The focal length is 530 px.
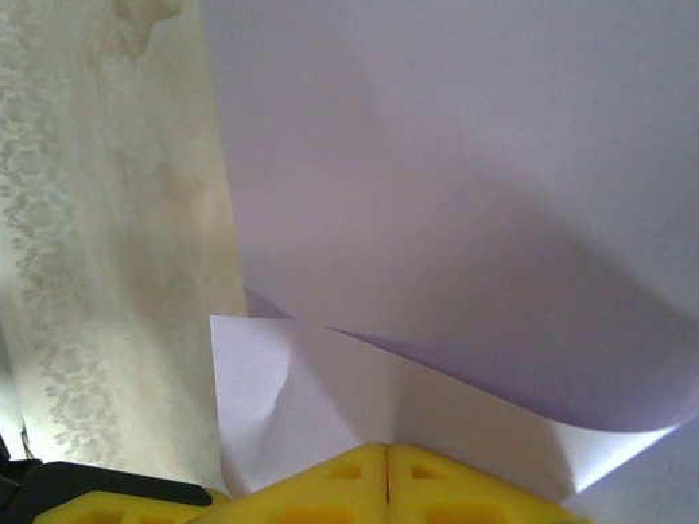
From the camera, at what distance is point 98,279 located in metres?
0.230

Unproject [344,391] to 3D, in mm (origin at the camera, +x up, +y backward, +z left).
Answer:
(-24, -100, 1)

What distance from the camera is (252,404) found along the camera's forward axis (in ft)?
0.413

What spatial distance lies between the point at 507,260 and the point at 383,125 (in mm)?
29

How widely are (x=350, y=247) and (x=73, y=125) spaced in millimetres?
171

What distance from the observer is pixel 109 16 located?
163 millimetres

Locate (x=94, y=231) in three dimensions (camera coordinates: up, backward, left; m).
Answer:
(0.013, -0.221, 0.103)

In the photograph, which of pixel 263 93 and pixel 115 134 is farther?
pixel 115 134

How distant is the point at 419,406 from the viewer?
0.279ft

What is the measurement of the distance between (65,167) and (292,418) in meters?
0.181

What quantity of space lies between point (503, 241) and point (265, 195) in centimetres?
5.9

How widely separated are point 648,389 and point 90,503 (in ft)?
0.371

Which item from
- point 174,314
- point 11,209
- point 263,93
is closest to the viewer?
point 263,93

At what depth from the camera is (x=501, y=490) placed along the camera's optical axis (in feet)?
0.232

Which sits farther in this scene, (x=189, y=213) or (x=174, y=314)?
(x=174, y=314)

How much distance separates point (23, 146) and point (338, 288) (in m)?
0.584

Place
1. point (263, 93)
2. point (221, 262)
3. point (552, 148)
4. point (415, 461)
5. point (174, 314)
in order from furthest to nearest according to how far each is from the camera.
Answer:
1. point (174, 314)
2. point (221, 262)
3. point (263, 93)
4. point (415, 461)
5. point (552, 148)

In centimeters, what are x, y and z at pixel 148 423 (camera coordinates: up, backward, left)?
(-6.5, -21.5, 8.0)

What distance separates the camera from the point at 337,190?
94mm

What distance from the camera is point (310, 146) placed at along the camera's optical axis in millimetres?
97

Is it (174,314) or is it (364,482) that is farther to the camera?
(174,314)

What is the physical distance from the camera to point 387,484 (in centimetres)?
7.4

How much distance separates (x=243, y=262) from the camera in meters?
0.126
